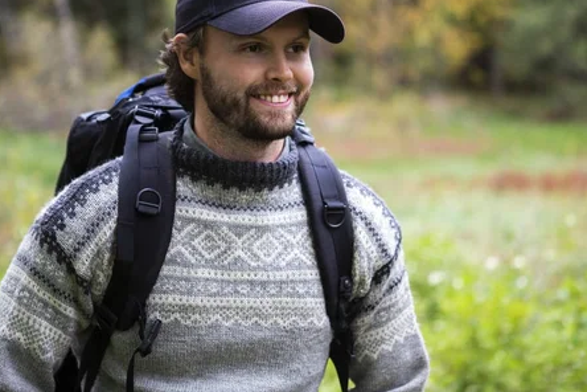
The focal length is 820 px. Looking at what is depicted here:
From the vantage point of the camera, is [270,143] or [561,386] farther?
[561,386]

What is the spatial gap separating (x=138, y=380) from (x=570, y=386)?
2.76 meters

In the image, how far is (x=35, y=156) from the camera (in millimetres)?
15099

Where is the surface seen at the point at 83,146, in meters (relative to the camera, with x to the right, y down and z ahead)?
(-0.61, -0.15, 2.41)

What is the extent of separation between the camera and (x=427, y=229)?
9.26m

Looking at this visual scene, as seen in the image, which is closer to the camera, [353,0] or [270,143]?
[270,143]

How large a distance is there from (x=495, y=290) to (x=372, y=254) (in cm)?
276

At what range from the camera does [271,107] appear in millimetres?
2067

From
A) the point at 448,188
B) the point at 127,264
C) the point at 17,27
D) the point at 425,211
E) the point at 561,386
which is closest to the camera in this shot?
the point at 127,264

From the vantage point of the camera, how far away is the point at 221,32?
207cm

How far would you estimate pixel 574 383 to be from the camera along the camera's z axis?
4081 mm

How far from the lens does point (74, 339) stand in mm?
2101

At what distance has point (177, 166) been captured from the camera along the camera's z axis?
83.9 inches

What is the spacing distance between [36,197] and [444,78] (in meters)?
24.7

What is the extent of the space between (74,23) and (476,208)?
55.3 ft

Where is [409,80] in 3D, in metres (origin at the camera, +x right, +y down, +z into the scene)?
(3.89, -3.89, 27.27)

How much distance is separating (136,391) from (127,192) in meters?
0.50

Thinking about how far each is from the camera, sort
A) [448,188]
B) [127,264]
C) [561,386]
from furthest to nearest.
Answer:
[448,188] > [561,386] > [127,264]

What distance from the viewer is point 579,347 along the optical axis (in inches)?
157

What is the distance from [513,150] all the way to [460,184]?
6335mm

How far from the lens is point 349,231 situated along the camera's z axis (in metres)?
2.16

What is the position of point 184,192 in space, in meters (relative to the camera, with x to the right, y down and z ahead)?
(-0.28, -0.01, 2.10)

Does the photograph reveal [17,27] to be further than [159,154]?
Yes
